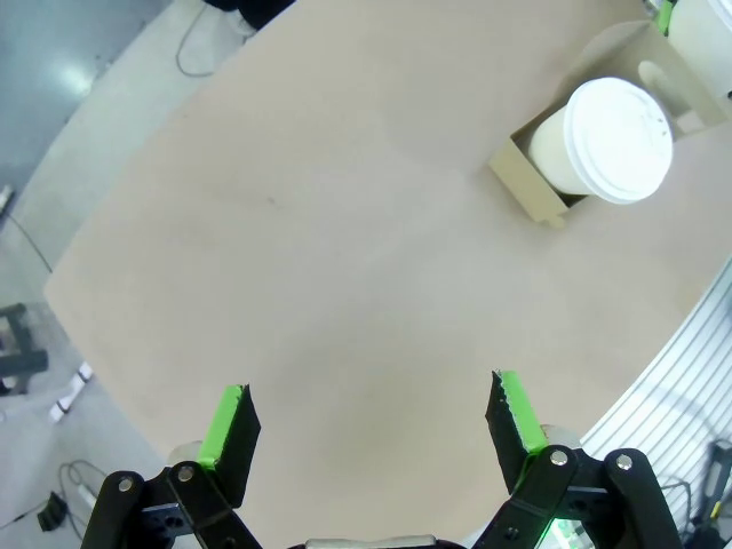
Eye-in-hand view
[request] Could you tell me how far apart pixel x=443, y=137 and pixel x=55, y=88 really are? Round it.
[reply] ~7 feet
[request] Distance from pixel x=64, y=88 to pixel x=110, y=154? Round it.
[reply] ~2 feet
[request] Determine the distance from pixel x=68, y=479 to pixel x=700, y=468. Round it.
[reply] ~8 feet
